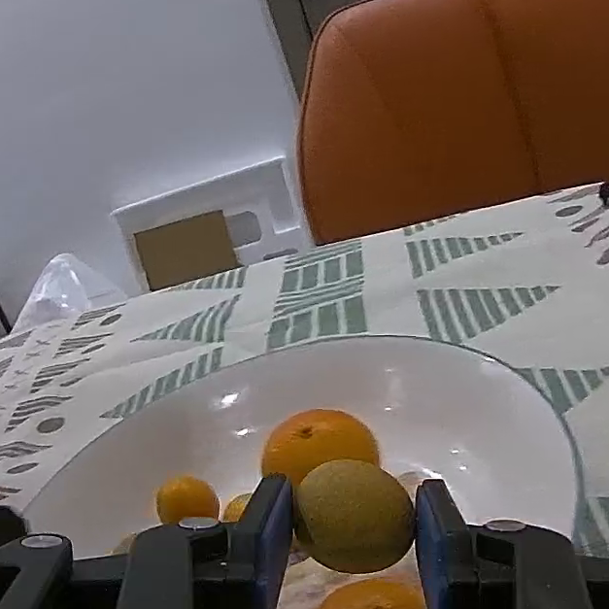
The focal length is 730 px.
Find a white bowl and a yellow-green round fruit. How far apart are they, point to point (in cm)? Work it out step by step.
White bowl: at (448, 412), depth: about 26.0 cm
Yellow-green round fruit: at (356, 512), depth: about 12.7 cm
Difference across the image: about 3.3 cm
Depth difference = 26.0 - 12.7 = 13.3 cm
Straight-line distance = sqrt(difference across the image^2 + depth difference^2) = sqrt(3.3^2 + 13.3^2) = 13.7 cm
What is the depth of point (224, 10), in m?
1.538
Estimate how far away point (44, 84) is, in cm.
161.5
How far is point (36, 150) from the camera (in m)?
1.693
